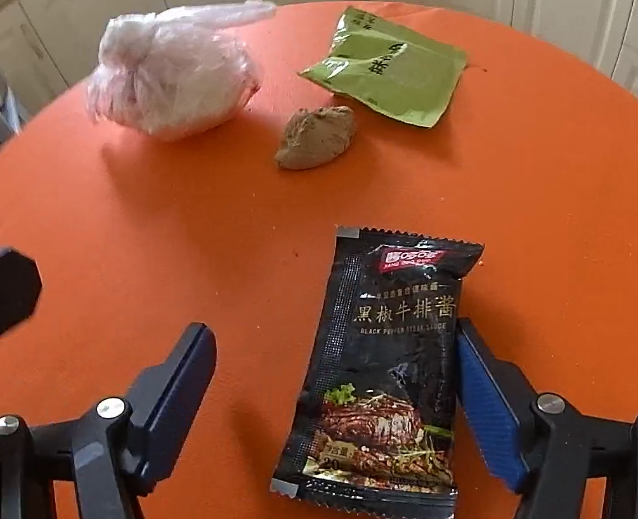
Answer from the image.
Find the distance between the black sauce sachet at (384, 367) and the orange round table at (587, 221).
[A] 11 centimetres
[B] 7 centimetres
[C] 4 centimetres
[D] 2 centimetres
A
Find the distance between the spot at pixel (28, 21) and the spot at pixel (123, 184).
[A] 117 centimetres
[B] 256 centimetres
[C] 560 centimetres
A
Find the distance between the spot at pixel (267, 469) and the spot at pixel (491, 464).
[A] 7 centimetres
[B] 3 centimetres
A
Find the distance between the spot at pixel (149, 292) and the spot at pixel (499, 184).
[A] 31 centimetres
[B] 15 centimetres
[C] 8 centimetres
B
